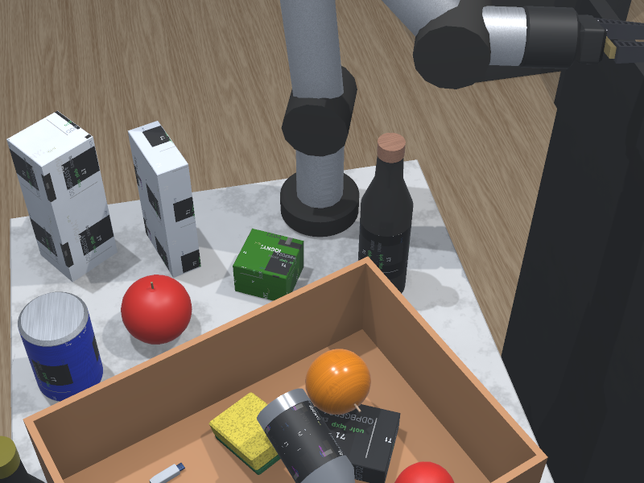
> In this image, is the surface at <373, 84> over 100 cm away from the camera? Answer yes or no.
Yes
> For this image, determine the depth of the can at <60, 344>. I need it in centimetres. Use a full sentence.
From the lens, the can at <60, 344> is about 103.4 cm away.
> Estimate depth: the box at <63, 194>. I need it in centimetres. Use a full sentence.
The box at <63, 194> appears at a camera distance of 113.8 cm.
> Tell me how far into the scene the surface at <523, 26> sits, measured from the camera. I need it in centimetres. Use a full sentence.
The z-distance from the camera to the surface at <523, 26> is 101.8 cm.
